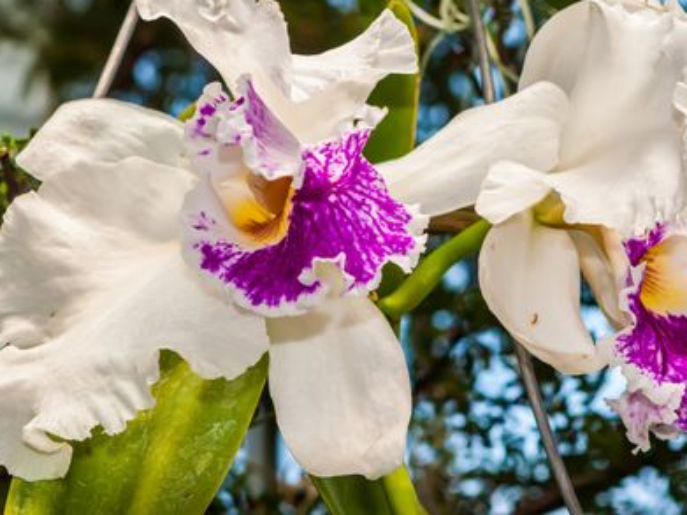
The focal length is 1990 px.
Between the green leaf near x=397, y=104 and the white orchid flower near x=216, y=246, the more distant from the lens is the green leaf.
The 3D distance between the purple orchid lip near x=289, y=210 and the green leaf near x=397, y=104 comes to 9.5 centimetres.
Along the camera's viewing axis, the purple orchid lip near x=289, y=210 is 49.3 centimetres out.
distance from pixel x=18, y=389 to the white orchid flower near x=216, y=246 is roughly 6.1 centimetres
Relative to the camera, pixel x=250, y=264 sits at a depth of 49.2 centimetres.
